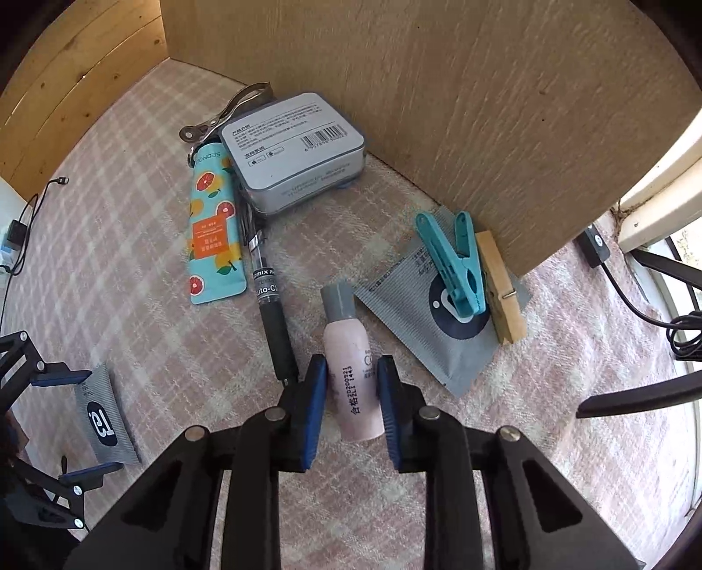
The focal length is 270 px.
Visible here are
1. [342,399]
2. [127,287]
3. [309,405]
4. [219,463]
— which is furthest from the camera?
[127,287]

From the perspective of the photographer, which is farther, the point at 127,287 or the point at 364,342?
the point at 127,287

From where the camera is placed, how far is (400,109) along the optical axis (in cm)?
11.3

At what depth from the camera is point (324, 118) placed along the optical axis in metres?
0.126

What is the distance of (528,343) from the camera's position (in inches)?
4.93

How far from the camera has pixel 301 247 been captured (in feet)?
0.467

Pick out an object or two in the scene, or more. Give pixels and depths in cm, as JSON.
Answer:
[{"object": "black pen", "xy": [274, 316], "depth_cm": 12.5}, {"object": "teal peg", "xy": [456, 262], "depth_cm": 11.9}, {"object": "pink bottle", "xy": [355, 377], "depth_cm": 11.1}, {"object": "grey tin", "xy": [293, 149], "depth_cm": 11.8}]

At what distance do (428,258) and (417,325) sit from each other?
0.035m

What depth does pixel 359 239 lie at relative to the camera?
14.2 cm

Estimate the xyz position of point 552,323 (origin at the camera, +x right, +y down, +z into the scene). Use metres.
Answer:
(0.119, 0.019, 0.127)

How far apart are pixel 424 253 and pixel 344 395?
79mm

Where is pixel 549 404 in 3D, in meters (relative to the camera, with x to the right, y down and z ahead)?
(0.115, 0.066, 0.116)

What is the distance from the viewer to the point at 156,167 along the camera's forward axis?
0.543ft

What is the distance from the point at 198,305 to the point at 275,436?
0.101 m

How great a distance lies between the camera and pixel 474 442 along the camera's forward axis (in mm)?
67

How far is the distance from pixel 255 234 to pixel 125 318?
11.6cm

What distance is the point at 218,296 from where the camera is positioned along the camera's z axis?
136 millimetres

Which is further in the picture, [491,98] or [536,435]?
[536,435]
